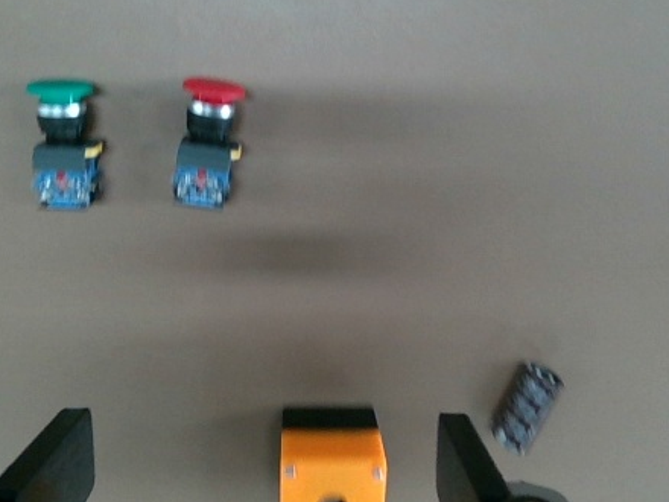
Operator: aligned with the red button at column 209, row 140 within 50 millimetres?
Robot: No
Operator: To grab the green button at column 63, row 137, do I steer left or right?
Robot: Left.
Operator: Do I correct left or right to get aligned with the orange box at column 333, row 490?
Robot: Confirmed: right.
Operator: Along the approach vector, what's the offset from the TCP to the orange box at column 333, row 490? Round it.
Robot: Something like 22 centimetres.
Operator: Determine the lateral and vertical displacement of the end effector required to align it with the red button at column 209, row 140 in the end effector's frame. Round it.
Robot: Shift 5 centimetres left and 8 centimetres up.
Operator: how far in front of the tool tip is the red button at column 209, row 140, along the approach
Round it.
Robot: 21 centimetres ahead.
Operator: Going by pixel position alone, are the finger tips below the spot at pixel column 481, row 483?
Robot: No.
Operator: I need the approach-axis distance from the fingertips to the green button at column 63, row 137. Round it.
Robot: Roughly 21 centimetres.
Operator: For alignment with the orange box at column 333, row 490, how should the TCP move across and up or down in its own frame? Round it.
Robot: Move the gripper 3 centimetres right and 16 centimetres down.
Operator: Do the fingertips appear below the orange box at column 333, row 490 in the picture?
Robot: No.
